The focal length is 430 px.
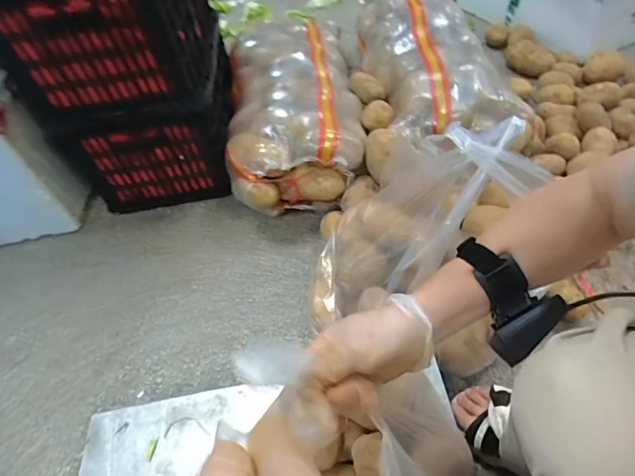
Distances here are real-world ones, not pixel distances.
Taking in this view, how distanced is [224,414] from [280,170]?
1.479 feet

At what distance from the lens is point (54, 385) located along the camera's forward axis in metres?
0.801

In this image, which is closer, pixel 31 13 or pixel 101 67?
pixel 31 13

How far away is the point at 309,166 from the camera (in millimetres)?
841

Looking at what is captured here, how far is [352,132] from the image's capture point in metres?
0.867

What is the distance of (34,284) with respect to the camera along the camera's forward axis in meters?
0.967

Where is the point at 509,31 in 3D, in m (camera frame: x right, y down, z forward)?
(0.596, -0.637, 1.259)

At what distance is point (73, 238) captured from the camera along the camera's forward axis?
103.5cm

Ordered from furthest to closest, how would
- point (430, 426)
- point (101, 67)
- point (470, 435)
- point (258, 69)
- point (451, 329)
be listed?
point (258, 69)
point (101, 67)
point (470, 435)
point (430, 426)
point (451, 329)

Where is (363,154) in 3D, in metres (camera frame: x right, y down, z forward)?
(0.098, -0.174, 0.873)

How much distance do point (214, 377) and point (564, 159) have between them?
79.9 centimetres

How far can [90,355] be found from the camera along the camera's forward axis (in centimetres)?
83.6

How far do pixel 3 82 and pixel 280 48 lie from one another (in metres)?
0.604

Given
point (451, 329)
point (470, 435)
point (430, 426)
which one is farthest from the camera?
point (470, 435)

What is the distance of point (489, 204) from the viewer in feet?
2.444

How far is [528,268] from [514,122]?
230mm

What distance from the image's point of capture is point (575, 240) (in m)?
0.347

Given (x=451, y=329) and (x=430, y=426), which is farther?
(x=430, y=426)

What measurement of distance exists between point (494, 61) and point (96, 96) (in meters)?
1.109

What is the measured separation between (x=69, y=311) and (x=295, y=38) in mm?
843

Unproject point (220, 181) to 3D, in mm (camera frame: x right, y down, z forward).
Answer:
(-229, -137, 1038)

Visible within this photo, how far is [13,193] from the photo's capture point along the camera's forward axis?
0.955m

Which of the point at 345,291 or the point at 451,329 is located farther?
the point at 345,291
